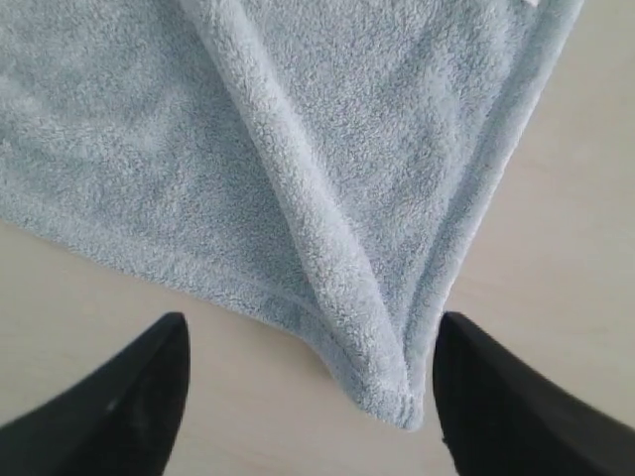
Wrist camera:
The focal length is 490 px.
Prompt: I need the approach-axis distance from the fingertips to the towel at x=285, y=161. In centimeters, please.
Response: 20.0 centimeters

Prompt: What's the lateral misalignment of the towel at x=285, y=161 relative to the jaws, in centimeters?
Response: left: 1.7 centimeters

